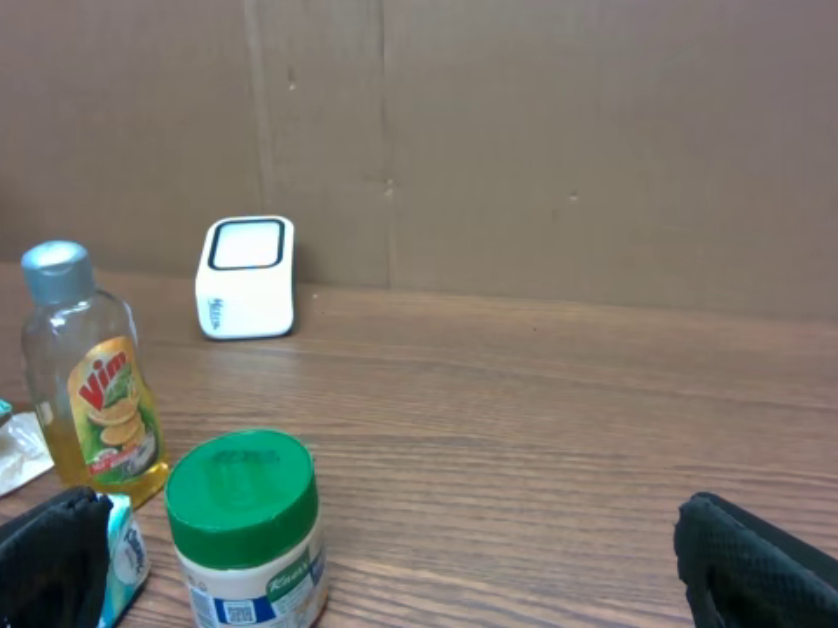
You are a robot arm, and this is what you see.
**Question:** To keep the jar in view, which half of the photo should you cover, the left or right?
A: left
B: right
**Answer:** B: right

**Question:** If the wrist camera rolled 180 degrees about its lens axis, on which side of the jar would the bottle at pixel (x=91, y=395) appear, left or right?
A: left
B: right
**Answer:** B: right

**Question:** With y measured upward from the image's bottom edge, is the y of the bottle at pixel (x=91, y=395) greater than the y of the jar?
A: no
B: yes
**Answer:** B: yes

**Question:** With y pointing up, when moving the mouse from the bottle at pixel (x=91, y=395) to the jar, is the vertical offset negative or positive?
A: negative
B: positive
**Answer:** A: negative

